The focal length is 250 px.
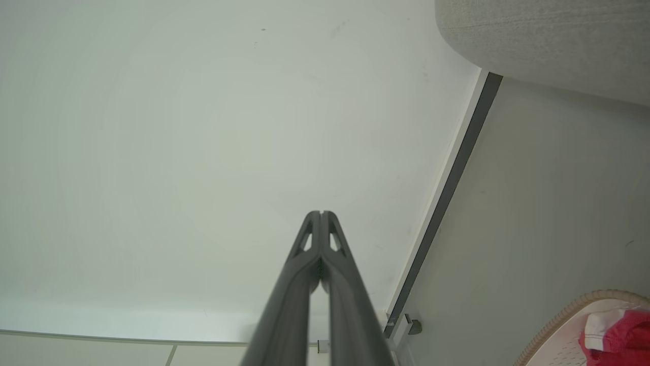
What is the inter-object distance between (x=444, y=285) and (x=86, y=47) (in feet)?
3.798

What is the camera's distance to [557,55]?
0.648 feet

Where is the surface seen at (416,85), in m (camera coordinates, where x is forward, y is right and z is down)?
(0.617, 0.231, -0.296)

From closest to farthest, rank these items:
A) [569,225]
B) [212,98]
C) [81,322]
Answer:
1. [569,225]
2. [212,98]
3. [81,322]

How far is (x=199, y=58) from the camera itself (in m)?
0.550

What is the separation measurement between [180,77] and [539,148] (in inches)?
32.27

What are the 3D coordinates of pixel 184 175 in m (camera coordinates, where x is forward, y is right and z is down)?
(0.701, -0.402, -0.079)

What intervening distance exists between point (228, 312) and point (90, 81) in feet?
2.996

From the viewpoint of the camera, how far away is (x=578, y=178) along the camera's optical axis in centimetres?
43.3

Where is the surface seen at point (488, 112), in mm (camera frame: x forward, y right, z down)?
(663, 448, -247)

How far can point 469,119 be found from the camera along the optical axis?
2.164ft

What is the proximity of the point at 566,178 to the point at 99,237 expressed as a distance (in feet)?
4.128

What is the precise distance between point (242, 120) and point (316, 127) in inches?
7.53

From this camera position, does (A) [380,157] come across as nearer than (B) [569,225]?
No

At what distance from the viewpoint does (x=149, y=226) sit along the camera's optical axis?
2.564ft

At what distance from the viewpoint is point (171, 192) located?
72.7 cm

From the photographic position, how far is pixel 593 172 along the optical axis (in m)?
0.407

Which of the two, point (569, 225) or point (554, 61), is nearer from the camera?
point (554, 61)

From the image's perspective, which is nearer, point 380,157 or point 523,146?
point 523,146

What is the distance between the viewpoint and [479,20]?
0.251m

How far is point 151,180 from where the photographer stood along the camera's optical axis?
2.298 ft

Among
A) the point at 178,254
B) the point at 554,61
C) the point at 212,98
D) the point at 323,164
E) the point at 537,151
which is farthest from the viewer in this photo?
the point at 178,254

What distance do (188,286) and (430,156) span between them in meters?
0.982
